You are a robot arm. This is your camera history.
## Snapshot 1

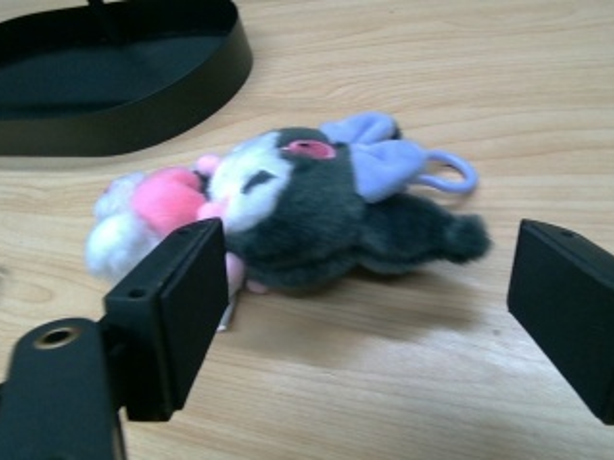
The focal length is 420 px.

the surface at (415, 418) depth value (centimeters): 12
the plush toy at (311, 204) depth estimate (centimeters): 13
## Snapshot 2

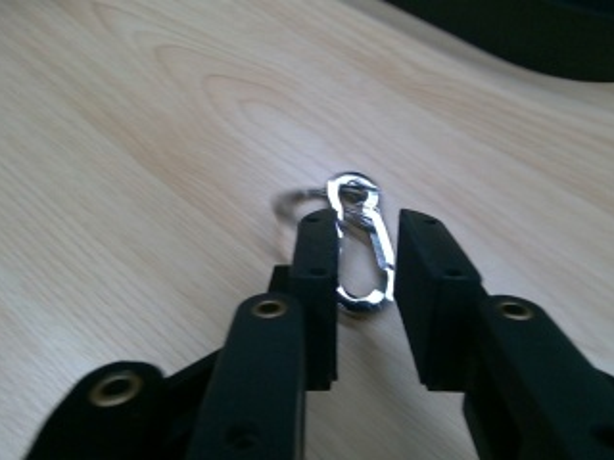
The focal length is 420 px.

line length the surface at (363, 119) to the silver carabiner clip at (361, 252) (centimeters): 6
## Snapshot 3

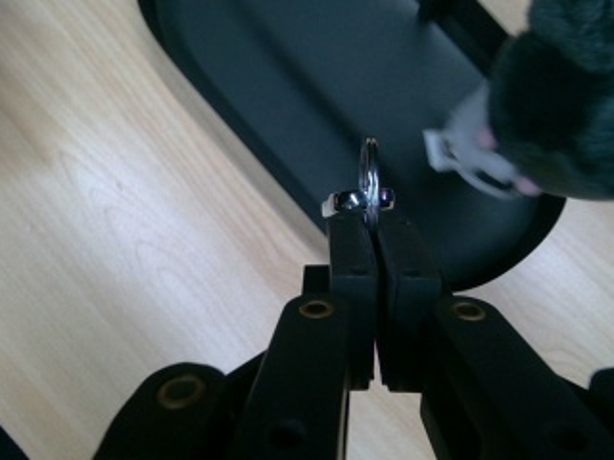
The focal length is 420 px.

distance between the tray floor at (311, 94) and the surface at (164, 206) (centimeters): 12
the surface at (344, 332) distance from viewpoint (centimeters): 7
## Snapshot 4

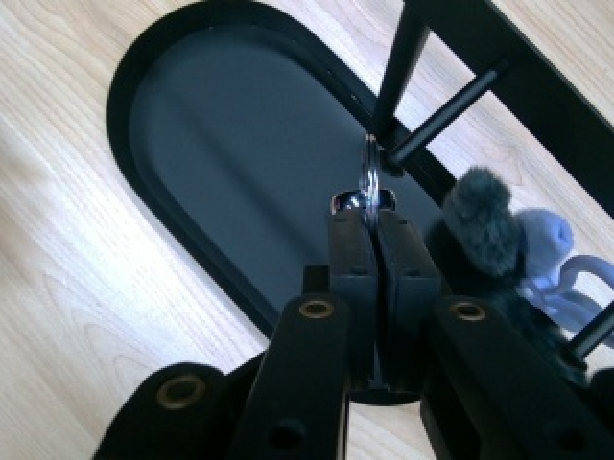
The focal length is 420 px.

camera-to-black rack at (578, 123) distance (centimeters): 10
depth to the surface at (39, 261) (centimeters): 30
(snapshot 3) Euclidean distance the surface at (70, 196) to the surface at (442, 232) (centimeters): 24
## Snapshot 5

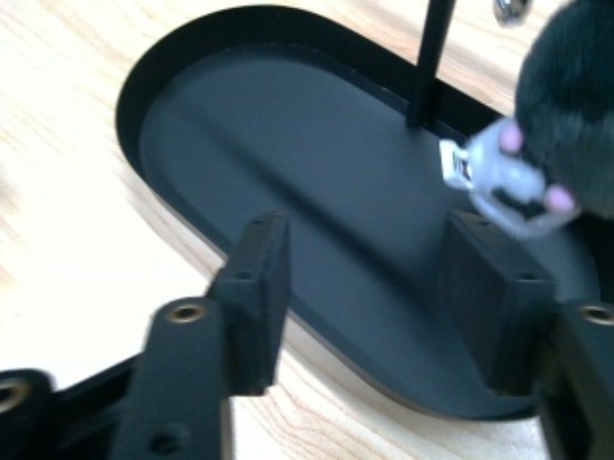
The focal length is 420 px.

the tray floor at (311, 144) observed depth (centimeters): 26
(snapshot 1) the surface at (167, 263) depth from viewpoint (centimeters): 8
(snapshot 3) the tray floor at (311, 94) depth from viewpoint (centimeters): 26
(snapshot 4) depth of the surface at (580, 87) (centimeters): 29
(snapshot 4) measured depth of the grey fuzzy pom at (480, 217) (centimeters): 15
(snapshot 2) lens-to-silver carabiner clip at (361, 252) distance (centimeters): 13
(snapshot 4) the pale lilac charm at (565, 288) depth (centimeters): 14
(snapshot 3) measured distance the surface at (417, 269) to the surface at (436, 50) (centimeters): 23
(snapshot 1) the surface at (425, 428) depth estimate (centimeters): 12
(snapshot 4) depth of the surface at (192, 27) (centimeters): 29
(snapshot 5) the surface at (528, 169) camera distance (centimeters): 15
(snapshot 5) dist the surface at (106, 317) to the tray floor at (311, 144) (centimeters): 15
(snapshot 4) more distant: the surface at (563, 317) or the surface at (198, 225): surface at (198, 225)
